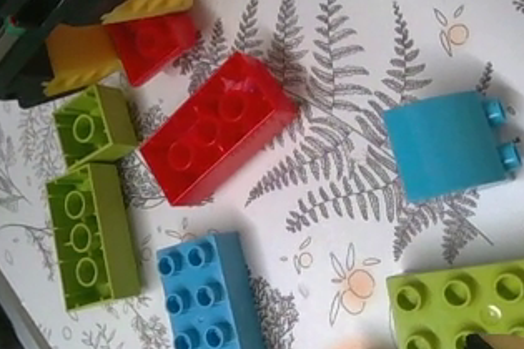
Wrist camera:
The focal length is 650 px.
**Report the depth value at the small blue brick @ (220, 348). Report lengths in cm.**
25.4cm

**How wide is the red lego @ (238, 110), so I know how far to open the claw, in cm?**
3.6cm

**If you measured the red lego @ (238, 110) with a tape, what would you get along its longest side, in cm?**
6.6cm

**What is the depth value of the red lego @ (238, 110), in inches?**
10.4in

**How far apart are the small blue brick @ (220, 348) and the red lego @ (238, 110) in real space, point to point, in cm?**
9.4cm

